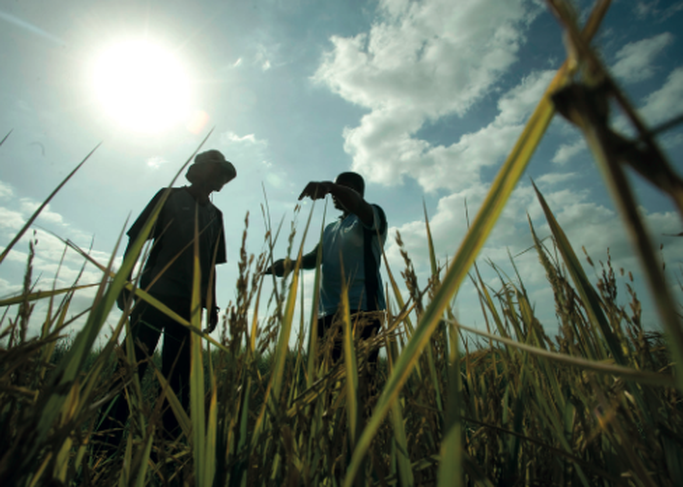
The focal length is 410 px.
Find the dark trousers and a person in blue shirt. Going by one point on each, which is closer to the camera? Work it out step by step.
Dark trousers: pixel (170, 363), depth ~ 190.0 cm
Person in blue shirt: pixel (347, 255), depth ~ 215.8 cm
Compare the depths: 190.0 < 215.8
Closer: dark trousers
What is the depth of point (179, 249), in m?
2.140
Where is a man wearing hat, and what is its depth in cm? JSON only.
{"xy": [174, 281], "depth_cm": 206.5}
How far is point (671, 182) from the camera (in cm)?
44.6
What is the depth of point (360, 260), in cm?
215.9
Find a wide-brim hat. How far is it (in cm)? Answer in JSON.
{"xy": [210, 160], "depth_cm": 233.5}
